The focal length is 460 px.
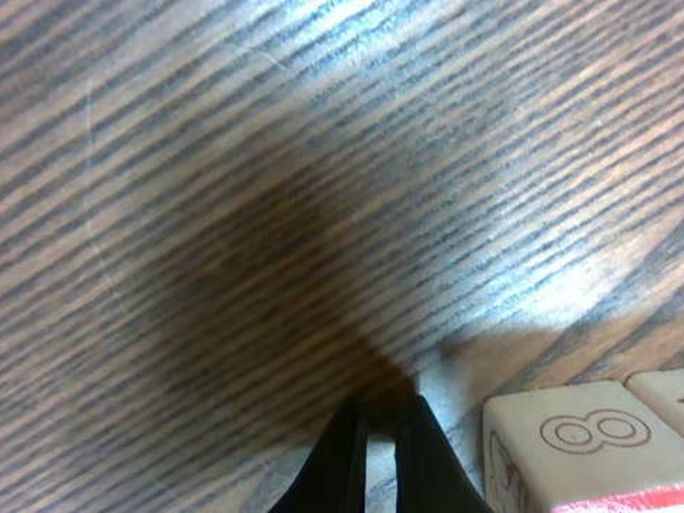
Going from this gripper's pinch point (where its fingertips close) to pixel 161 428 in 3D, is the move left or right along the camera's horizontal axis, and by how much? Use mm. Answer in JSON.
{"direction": "left", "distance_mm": 42}

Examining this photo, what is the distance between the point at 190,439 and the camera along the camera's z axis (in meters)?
0.097

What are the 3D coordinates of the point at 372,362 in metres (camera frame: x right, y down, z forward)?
(0.006, 0.021, 0.093)

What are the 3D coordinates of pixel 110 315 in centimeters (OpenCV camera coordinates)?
(-4.3, 1.1, 9.0)

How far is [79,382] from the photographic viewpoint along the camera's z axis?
9.3 cm

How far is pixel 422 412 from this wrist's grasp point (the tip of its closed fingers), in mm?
14

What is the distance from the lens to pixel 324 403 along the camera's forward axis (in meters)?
0.095

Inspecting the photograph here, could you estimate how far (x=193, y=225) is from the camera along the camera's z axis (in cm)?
8.6

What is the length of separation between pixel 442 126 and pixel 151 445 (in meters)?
0.086

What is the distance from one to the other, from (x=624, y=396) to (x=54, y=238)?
0.113 metres

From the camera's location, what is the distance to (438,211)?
86 millimetres

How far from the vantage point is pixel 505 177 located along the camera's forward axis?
84mm

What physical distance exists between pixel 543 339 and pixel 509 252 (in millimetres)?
21

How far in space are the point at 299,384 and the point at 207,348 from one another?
0.064ft

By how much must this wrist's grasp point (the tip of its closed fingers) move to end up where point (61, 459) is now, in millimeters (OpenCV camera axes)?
(-63, 7, 2)

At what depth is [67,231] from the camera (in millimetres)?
86

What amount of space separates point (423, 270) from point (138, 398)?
0.062 meters

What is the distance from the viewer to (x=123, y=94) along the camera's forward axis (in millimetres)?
80

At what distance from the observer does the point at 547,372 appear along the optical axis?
94 millimetres

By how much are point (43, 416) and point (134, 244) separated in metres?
0.041

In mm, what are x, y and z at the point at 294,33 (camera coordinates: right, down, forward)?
(-8, -37, 78)
